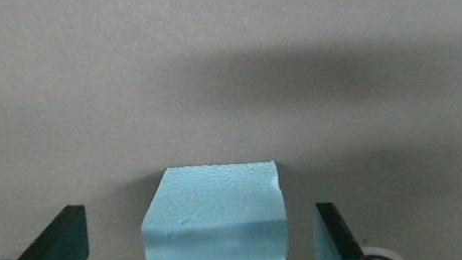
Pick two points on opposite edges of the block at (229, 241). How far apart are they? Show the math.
Physical size ~ 5.5 cm
Edge pixels: (143, 243), (287, 240)
Size in the image = sqrt((287 - 143)**2 + (243 - 240)**2) = 144 px
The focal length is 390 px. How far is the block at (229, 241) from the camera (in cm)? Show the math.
Distance = focal length * physical size / size in the image = 390 * 5.5 / 144 = 14.9 cm
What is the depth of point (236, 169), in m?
0.196
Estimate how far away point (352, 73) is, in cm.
19.2
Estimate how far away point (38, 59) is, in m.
0.198
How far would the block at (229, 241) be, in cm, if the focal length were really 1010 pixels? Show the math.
Distance = focal length * physical size / size in the image = 1010 * 5.5 / 144 = 38.6 cm
